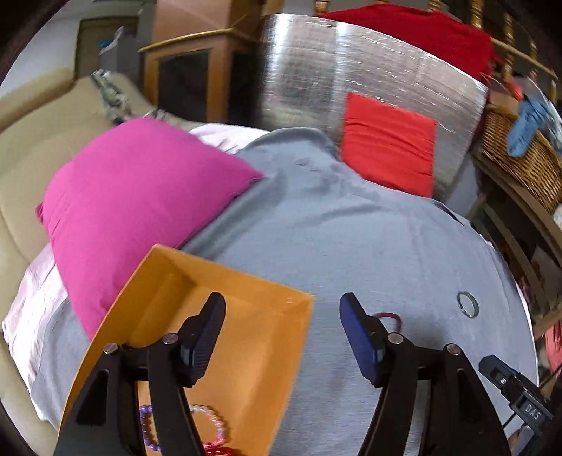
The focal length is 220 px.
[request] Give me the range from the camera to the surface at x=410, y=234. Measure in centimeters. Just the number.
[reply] 42.5
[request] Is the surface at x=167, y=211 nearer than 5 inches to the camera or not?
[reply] No.
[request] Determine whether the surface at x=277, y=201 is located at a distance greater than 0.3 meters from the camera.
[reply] Yes.
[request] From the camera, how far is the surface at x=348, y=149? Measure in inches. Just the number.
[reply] 27.2
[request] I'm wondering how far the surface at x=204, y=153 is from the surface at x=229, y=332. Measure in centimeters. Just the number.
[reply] 28.8
